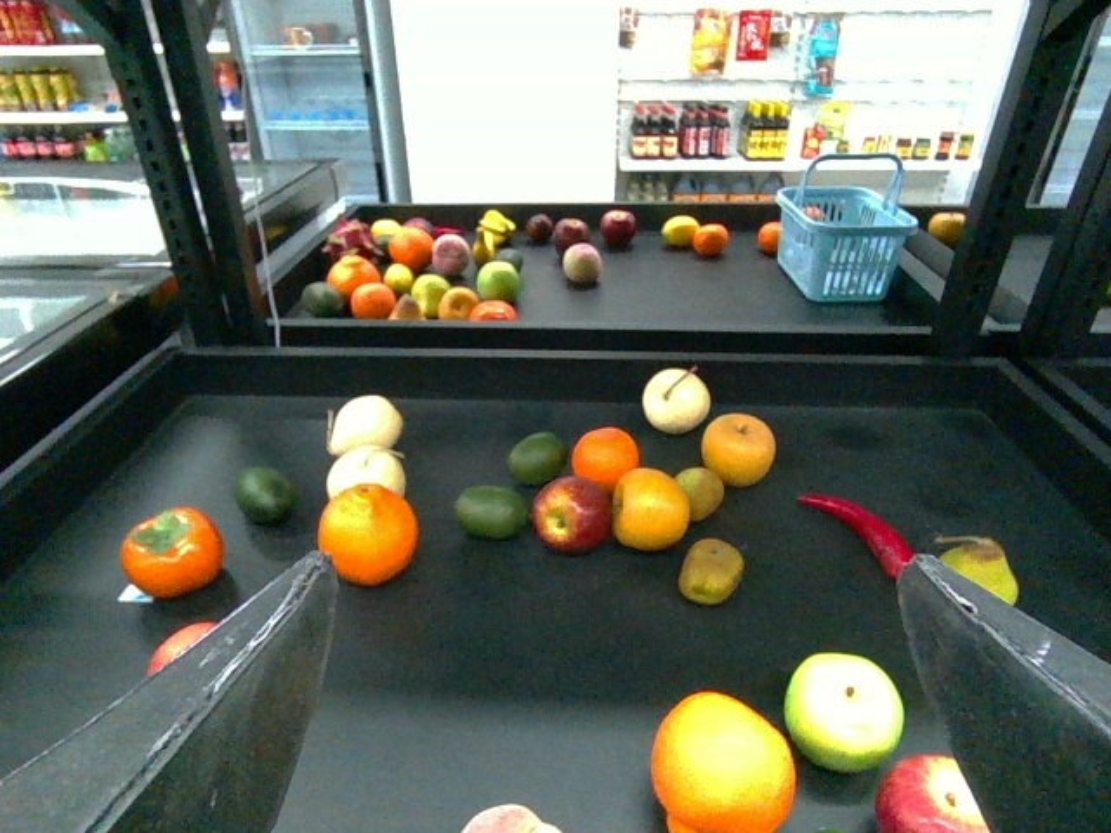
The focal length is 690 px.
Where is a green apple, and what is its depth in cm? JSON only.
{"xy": [842, 708], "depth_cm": 51.2}
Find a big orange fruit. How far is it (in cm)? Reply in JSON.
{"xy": [368, 531], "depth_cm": 66.3}
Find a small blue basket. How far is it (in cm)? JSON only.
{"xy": [846, 242], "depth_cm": 140.6}
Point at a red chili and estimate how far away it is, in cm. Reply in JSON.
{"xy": [860, 526], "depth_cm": 76.9}
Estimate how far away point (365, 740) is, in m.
0.555
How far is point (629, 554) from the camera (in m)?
0.739
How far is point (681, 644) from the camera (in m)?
0.637
